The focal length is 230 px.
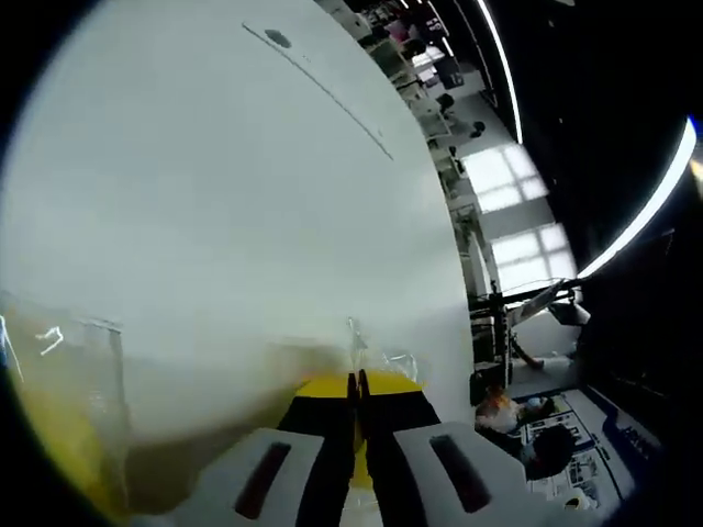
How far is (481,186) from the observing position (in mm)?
4454

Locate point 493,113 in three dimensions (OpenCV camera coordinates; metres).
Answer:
(3.679, -4.005, 4.417)

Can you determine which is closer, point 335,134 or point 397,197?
point 335,134

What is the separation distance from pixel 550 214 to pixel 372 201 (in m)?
5.313

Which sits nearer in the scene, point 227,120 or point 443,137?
point 227,120

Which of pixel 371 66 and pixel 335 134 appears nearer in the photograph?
pixel 335 134

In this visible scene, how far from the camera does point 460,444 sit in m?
0.044

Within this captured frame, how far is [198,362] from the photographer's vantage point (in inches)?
2.82

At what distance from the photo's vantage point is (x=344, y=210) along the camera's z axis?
18.9 cm

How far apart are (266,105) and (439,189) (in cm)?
68.1

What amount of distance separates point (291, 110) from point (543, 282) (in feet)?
16.050

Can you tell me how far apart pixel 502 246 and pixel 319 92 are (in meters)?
4.884

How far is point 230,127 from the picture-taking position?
0.107 metres

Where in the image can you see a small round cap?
[278, 38]

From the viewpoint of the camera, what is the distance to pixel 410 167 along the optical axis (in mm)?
431

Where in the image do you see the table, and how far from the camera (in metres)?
(220, 165), 0.100 metres

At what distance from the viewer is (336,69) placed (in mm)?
275

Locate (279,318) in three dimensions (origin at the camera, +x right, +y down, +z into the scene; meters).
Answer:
(-0.039, 0.028, 0.113)

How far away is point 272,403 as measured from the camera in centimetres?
9.3
